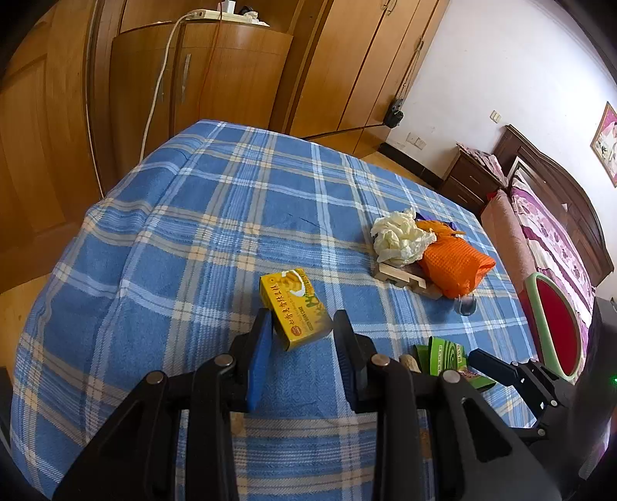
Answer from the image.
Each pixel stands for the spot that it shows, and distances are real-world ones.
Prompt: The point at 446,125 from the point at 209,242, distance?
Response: 87.9 inches or so.

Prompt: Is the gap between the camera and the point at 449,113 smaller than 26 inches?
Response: no

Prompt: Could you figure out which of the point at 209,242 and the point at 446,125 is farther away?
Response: The point at 446,125 is the farther one.

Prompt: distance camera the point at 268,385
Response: Close to 4.8 inches.

